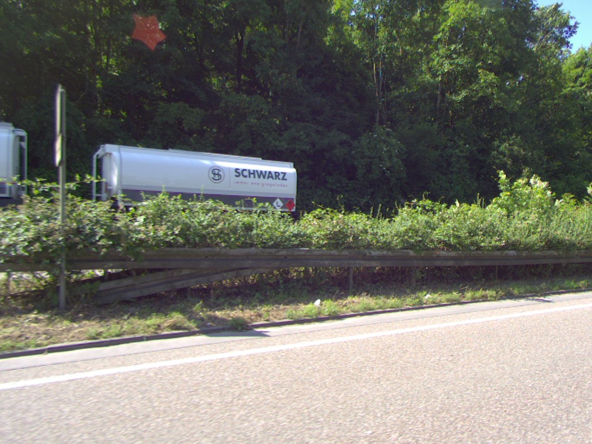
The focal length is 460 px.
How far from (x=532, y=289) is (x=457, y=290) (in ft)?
7.35

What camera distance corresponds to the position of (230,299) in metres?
7.00

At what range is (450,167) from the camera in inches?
1297

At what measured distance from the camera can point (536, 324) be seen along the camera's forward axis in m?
6.38

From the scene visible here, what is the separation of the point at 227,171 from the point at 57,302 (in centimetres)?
897

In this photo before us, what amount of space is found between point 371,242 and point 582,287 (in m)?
5.30

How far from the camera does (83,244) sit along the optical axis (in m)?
6.32

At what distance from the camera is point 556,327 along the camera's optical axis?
6285mm

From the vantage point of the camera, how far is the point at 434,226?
9.45 m

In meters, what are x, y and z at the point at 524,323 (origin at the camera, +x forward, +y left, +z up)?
(6.42, -3.27, -1.39)

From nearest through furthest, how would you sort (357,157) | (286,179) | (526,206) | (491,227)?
(491,227) → (526,206) → (286,179) → (357,157)

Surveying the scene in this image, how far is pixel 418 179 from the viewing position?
98.7 feet

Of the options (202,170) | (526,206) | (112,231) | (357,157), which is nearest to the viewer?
(112,231)

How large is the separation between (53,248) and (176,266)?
1.66 meters

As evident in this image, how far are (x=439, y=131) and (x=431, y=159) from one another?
342 cm

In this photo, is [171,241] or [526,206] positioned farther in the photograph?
[526,206]

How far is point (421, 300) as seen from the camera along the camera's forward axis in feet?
25.8

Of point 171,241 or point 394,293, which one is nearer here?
point 171,241

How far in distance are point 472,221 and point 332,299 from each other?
13.2 ft

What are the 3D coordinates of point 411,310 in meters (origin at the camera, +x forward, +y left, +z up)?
(7.32, -1.86, -1.37)

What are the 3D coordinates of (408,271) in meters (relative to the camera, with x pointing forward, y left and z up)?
(8.84, -2.18, -0.92)

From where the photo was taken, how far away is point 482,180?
33969 millimetres

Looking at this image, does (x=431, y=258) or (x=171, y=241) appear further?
(x=431, y=258)
